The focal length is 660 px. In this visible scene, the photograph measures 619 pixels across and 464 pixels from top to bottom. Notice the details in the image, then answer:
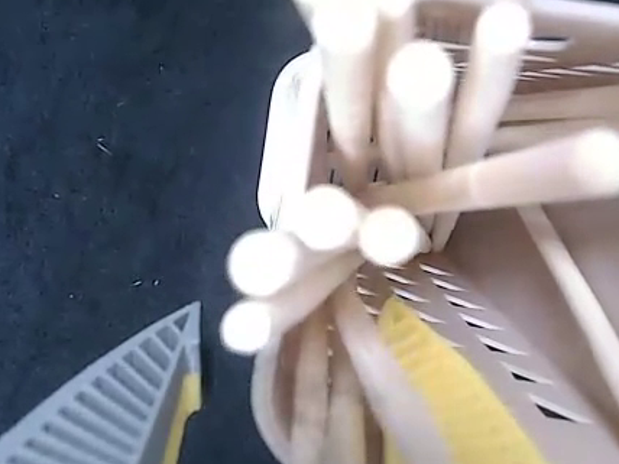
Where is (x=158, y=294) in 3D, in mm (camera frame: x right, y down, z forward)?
(-59, 24, 254)

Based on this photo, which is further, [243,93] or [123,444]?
[243,93]

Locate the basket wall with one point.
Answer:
(279, 159)

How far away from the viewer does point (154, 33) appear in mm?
233

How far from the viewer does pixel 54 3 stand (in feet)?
0.747

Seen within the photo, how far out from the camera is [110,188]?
244mm

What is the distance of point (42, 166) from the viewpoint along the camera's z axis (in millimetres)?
240

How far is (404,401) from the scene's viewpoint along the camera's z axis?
103 millimetres

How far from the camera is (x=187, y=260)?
252 millimetres

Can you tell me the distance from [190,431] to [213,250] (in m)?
0.077

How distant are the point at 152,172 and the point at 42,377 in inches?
3.77

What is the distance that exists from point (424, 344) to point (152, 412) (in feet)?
0.165

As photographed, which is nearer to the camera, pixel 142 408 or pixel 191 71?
pixel 142 408

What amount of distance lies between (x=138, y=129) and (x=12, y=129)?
4.7 cm

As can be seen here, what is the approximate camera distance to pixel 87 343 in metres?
0.256

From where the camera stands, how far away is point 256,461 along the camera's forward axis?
273 millimetres

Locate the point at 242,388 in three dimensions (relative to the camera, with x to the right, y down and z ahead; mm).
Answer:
(-27, 63, 265)

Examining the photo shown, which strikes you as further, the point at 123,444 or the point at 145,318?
the point at 145,318
